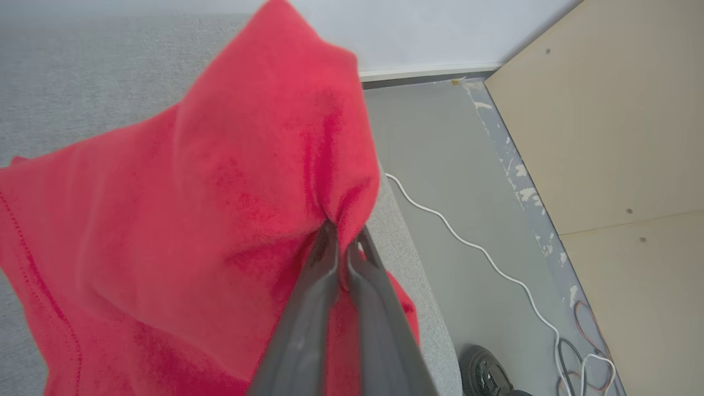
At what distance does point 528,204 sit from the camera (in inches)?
28.85

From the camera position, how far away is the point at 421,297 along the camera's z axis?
279mm

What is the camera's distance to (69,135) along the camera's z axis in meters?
0.190

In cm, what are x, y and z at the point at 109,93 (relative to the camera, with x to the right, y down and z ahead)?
(-19.4, -10.0, 21.0)

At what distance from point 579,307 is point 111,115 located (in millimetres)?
978

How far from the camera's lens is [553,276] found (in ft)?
2.292

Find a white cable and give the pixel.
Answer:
(484,252)

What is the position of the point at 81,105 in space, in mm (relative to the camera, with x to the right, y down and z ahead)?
(-207, -86, 199)

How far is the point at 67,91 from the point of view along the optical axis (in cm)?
19.8

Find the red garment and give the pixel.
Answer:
(219, 220)

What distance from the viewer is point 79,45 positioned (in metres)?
0.214

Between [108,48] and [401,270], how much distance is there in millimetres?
332

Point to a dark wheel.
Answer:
(487,373)

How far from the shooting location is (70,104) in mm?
196

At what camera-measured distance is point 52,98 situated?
0.193 meters

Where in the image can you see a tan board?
(616,120)
